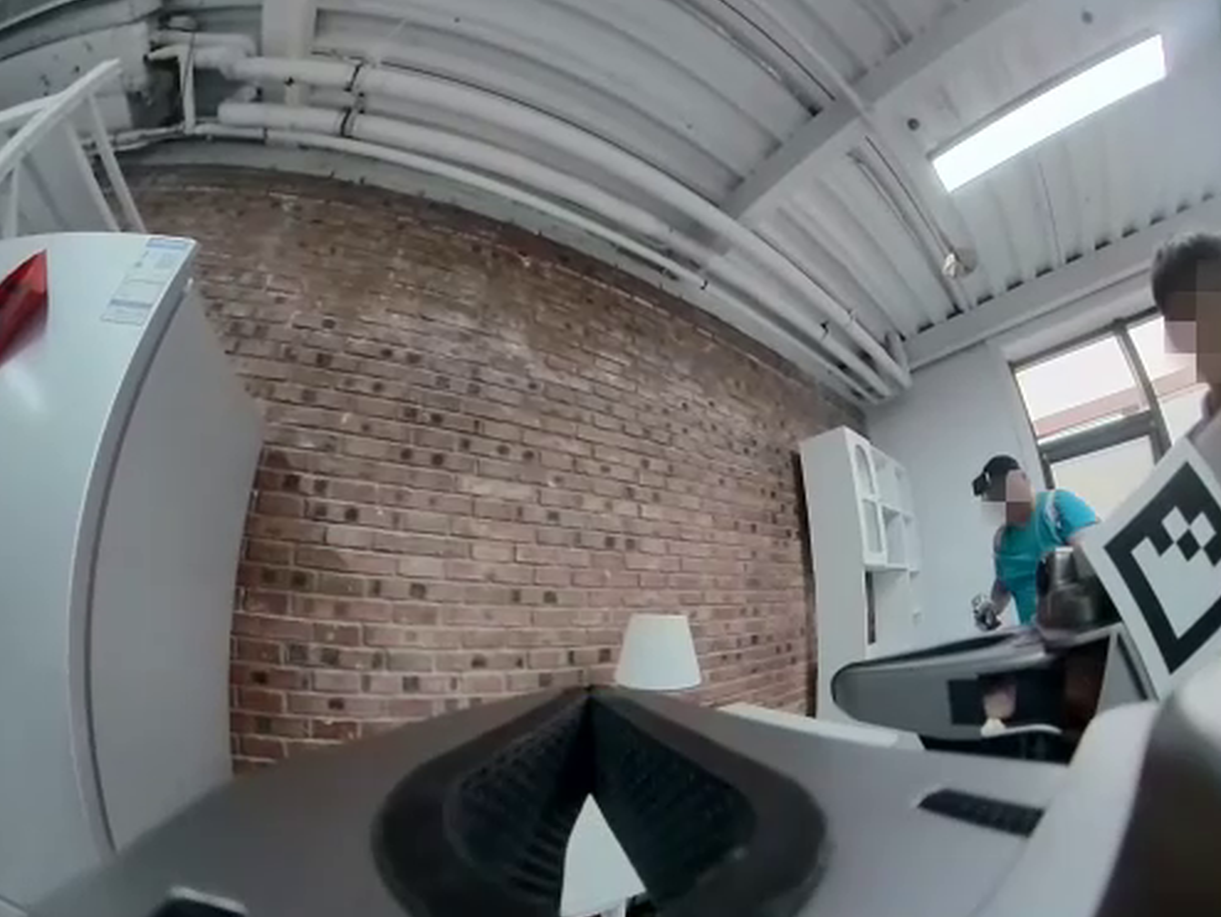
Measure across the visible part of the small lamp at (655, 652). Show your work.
Real span ≈ 16.7 cm
Edge pixels: (621, 652), (693, 652)
Span in the image = 693 - 621 = 72 px
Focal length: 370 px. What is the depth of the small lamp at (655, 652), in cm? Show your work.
Depth = focal length × real span / span in the image = 370 × 16.7 / 72 = 85.8 cm
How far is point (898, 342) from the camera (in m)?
2.20
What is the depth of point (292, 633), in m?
0.70
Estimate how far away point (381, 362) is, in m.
0.91
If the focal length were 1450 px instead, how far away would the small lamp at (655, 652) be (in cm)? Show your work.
Depth = focal length × real span / span in the image = 1450 × 16.7 / 72 = 336.3 cm
